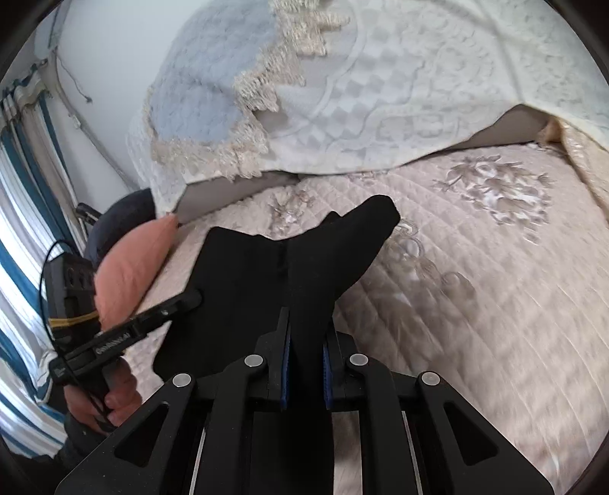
The pink cushion at pixel (129, 267) lies at roughly 21in from the camera.
Point (361, 162) lies at roughly 14in from the camera.
The floral bedspread at pixel (476, 267) lies at roughly 7in from the camera.
Point (387, 321) lies at roughly 7in from the camera.
Point (204, 150) lies at roughly 20in from the camera.
Point (428, 160) lies at roughly 12in from the camera.
